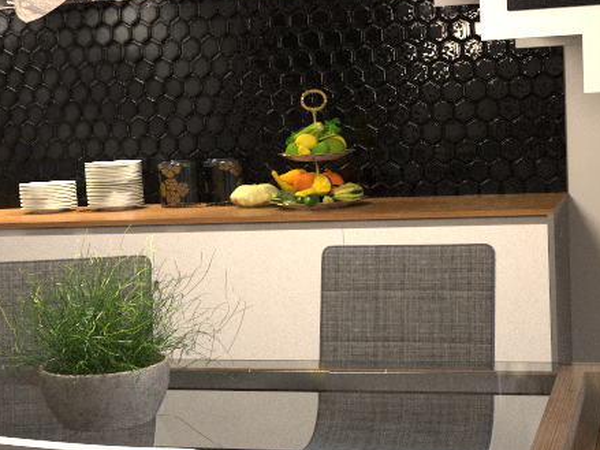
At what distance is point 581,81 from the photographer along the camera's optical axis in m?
4.39

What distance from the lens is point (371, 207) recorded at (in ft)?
14.0

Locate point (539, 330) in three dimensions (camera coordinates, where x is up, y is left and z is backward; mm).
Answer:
(-343, -779, -3921)

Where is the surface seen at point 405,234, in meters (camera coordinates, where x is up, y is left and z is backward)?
(-0.03, -0.35, -4.01)

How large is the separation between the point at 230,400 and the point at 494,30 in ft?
5.61

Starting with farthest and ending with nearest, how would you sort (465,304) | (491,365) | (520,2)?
(520,2)
(465,304)
(491,365)

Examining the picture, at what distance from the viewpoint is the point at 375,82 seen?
459 centimetres

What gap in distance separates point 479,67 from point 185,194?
47.9 inches

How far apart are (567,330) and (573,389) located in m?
2.13

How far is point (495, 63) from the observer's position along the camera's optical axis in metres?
4.45

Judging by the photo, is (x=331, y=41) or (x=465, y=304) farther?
(x=331, y=41)

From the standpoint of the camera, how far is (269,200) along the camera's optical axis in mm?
4471

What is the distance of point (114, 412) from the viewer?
211 centimetres

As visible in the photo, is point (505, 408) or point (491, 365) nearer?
point (505, 408)

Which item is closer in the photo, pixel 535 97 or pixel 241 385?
pixel 241 385

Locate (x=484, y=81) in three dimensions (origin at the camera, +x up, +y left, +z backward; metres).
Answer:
(0.53, -0.68, -4.47)

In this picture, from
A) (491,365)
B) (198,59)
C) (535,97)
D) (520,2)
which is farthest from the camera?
(198,59)

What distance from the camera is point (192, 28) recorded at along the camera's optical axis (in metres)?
4.77

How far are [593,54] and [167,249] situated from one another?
1631mm

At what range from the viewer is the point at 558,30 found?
3.52 m

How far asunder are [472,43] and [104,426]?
274 centimetres

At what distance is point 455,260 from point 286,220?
4.41 feet

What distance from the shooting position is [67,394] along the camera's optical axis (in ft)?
6.91
